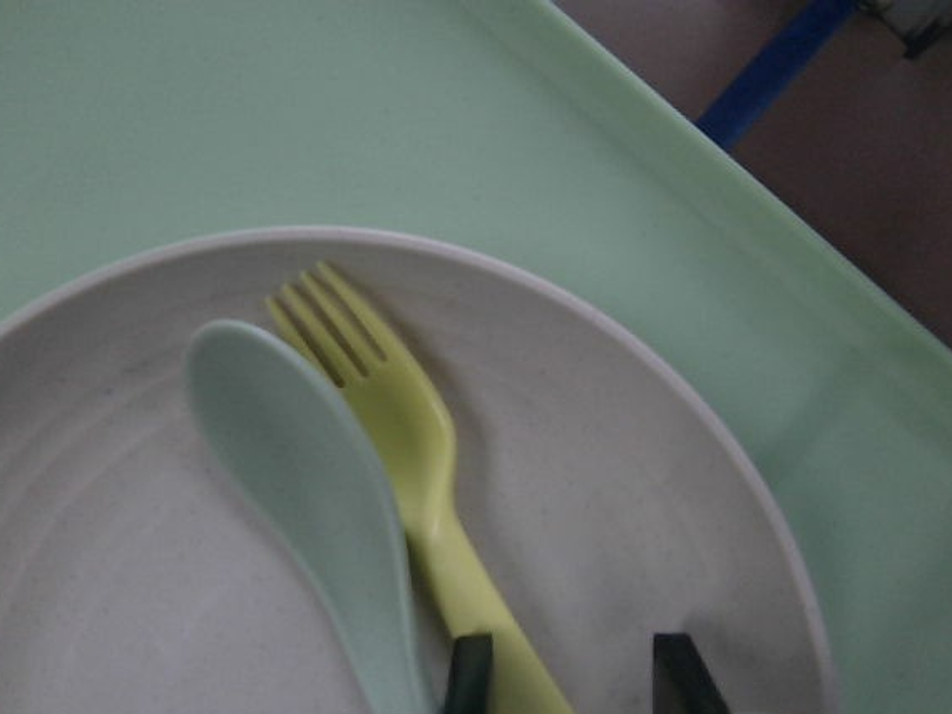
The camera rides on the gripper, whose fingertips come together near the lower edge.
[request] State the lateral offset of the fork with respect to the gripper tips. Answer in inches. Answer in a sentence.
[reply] The lateral move that lines the hand up with the fork is 2.2 inches left.
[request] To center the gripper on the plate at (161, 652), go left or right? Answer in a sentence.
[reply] In the photo, the plate is found to the left of the gripper.
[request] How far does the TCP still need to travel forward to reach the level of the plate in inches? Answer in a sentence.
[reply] Along the tool axis, the plate sits beyond the tool tip by 0.5 inches.
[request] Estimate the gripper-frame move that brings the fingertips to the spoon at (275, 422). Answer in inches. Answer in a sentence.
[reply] Using the gripper's own axes, the move from the fingertips to the spoon at (275, 422) is 2.6 inches left, 2.1 inches up and 0.6 inches forward.
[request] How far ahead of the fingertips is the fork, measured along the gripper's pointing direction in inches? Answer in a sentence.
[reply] In the pointing direction, the distance still to close between the jaws and the fork is 0.8 inches.
